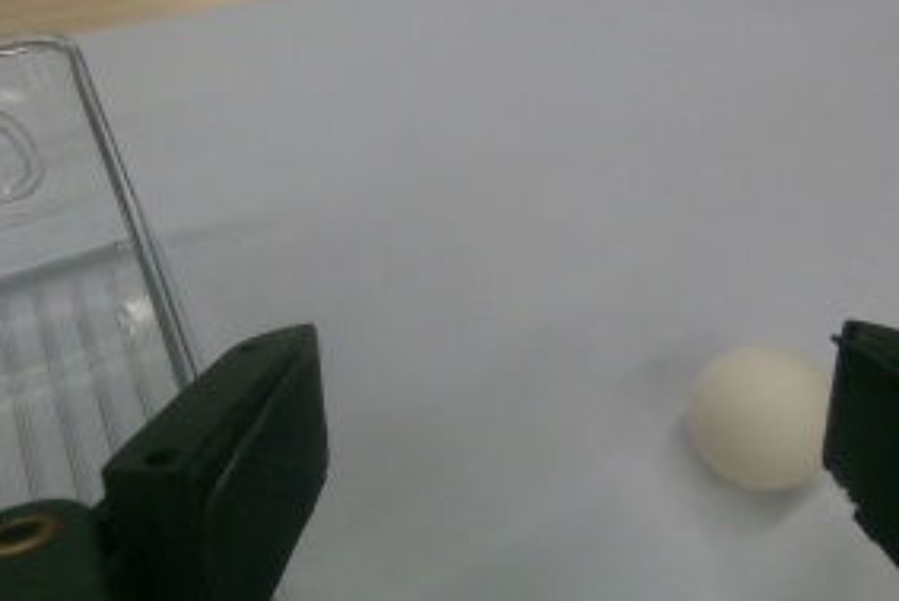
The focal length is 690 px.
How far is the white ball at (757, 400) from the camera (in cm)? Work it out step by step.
Actual size: about 3.7 cm
Edge pixels: (757, 348), (757, 488)
Size in the image = 488 - 348 = 140 px
Distance = focal length * actual size / size in the image = 690 * 3.7 / 140 = 18.2 cm
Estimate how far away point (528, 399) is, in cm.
21.0
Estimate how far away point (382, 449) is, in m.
0.20
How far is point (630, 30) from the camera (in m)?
0.32
